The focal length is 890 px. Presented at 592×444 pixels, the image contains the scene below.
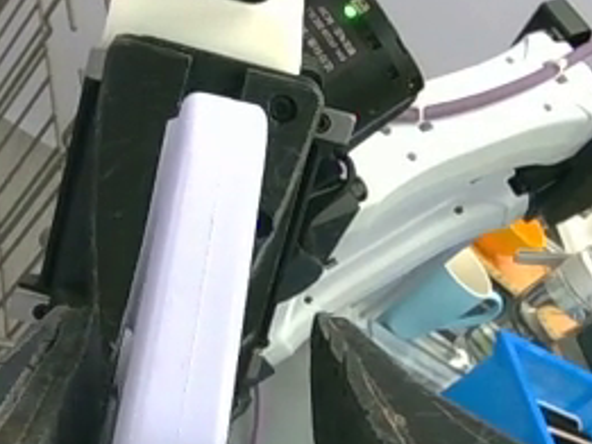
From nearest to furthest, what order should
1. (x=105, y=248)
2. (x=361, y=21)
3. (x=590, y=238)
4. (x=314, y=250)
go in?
(x=105, y=248) → (x=361, y=21) → (x=314, y=250) → (x=590, y=238)

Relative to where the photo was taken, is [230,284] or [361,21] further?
[361,21]

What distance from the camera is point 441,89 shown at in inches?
18.52

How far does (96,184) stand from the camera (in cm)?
23.0

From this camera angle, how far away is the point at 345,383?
0.106 m

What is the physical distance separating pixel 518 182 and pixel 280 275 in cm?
30.1

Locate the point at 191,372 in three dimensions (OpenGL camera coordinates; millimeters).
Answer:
(-11, -16, -97)

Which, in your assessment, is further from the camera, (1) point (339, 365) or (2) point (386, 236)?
(2) point (386, 236)

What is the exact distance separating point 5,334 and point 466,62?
18.59 inches

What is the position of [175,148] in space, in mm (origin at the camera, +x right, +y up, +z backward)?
(-15, 9, -113)

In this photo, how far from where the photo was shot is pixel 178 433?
3.68 inches

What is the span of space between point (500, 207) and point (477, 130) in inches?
3.83

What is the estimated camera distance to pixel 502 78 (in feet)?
1.589

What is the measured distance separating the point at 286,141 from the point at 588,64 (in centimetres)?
32.0

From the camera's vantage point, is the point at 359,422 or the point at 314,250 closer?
the point at 359,422

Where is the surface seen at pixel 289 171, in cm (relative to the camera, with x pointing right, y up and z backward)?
(-0.2, 1.4, -24.1)

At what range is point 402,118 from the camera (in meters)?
0.450

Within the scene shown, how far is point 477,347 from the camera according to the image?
109.0 cm

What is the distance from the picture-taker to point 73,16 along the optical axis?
76.6 centimetres

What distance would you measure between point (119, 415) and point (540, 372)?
33.82 inches

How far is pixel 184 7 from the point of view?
255 mm

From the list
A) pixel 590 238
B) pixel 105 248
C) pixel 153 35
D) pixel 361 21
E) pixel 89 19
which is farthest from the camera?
pixel 590 238

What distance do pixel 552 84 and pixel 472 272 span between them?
50.4cm
